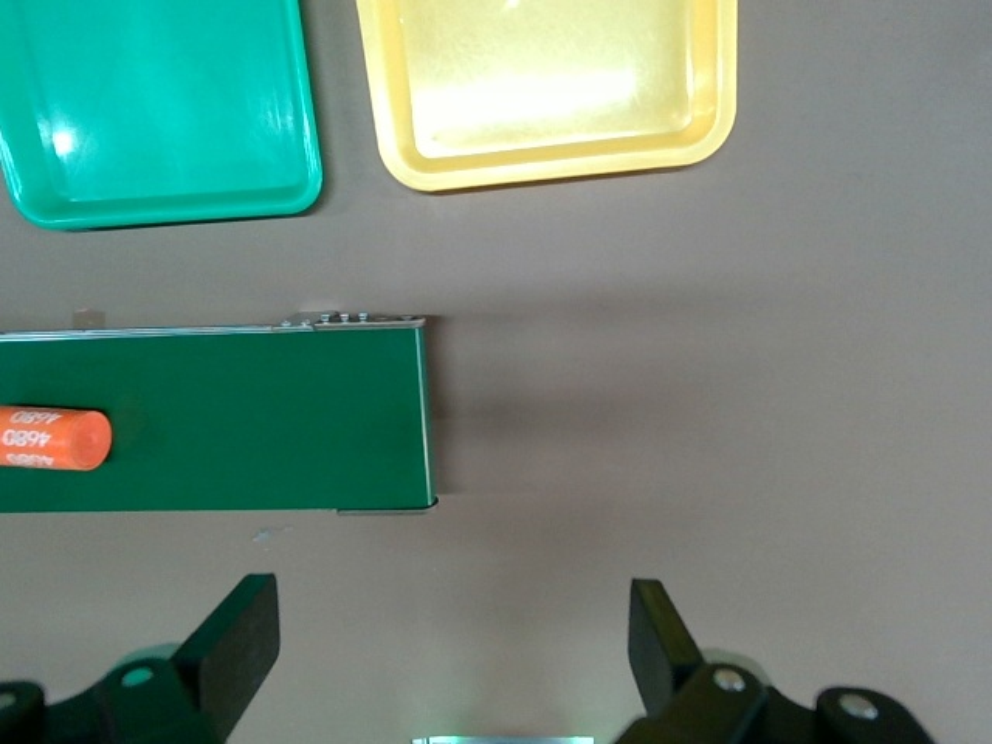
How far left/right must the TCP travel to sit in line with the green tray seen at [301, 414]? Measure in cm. 14.2 centimetres left
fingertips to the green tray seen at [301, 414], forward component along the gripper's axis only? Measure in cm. 30.9 centimetres
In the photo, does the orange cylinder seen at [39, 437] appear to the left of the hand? yes
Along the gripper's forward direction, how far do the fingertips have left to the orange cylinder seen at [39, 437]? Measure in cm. 28.5 centimetres
